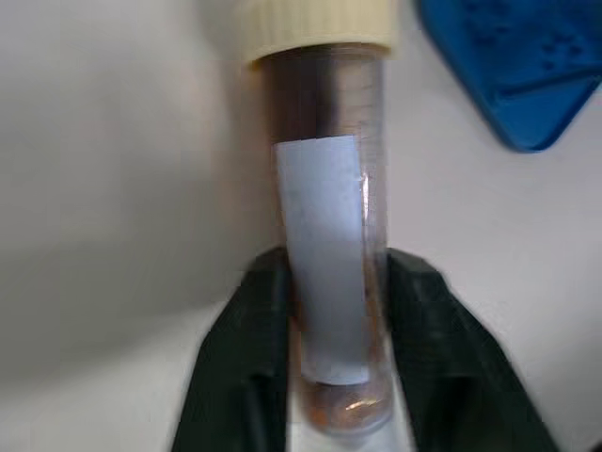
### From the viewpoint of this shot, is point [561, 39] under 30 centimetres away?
yes

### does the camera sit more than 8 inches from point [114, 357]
no

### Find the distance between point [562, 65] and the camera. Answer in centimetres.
12.6 centimetres

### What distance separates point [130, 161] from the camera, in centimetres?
8.9 centimetres

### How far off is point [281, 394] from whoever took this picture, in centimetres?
6.6 centimetres

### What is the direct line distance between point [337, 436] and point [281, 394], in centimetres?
4.1 centimetres

